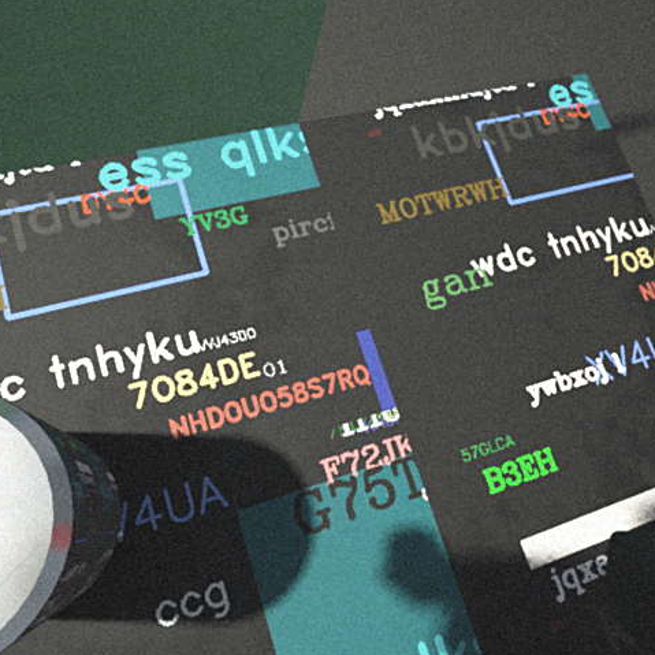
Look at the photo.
The depth of the spot at pixel (583, 412) is 31.5 centimetres.
In this image, the depth of the spot at pixel (3, 319) is roughly 27.2 centimetres.
The range from the camera to the can located at (17, 520) is 15.3 centimetres.
The spot at pixel (573, 58) is farther from the camera than the spot at pixel (32, 438) by 143.8 centimetres.
The camera sees the spot at pixel (226, 64) at a depth of 80.2 centimetres.
The range from the camera to the spot at pixel (423, 159) is 33.9 centimetres.
The depth of the spot at pixel (536, 77) is 155.6 centimetres.
Going straight from the spot at pixel (583, 412) to the can located at (17, 520) covers 26.4 centimetres.
